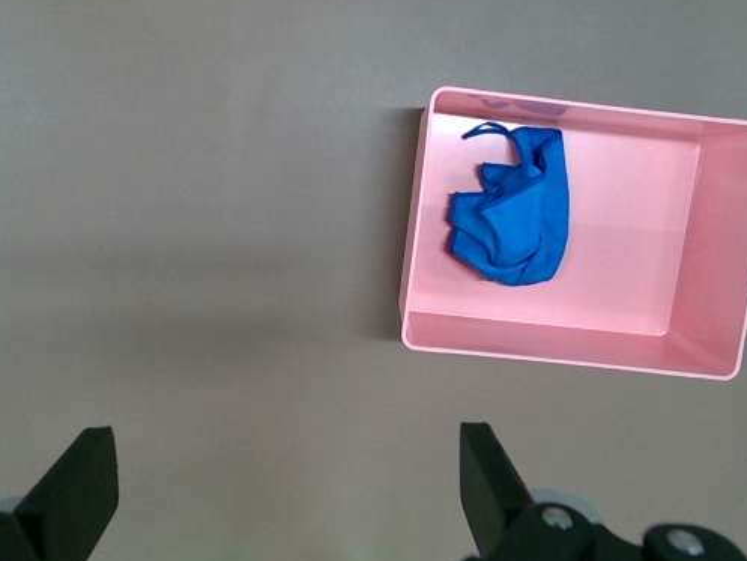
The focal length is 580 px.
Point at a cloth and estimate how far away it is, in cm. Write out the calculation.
Location: (511, 227)
Endpoints: (502, 283), (518, 128)
Apparent span = √((518 - 502)² + (283 - 128)²) = 156 px
True span ≈ 16.1 cm
Distance from the camera = focal length × true span / apparent span = 580 × 16.1 / 156 = 59.9 cm
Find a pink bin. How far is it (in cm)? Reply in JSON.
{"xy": [672, 190], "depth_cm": 62.3}
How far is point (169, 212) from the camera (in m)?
0.63
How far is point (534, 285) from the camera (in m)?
0.64
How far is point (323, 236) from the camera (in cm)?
63.0
